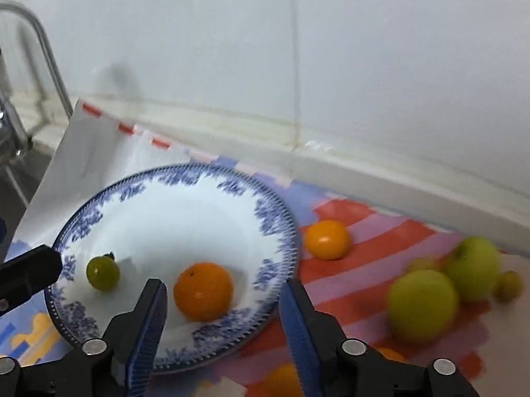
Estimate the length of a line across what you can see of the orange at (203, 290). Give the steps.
True size ≈ 4.0 cm
Edges: (203, 262), (203, 321)
Size in pixels = 321 − 262 = 59 px
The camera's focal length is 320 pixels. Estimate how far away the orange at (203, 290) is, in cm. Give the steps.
Distance from the camera = focal length × true size ÷ size in pixels = 320 × 4.0 ÷ 59 = 21.7 cm
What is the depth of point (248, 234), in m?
0.269
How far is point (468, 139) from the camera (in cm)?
19.2
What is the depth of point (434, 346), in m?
0.172
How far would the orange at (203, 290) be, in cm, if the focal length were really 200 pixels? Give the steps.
Distance from the camera = focal length × true size ÷ size in pixels = 200 × 4.0 ÷ 59 = 13.6 cm
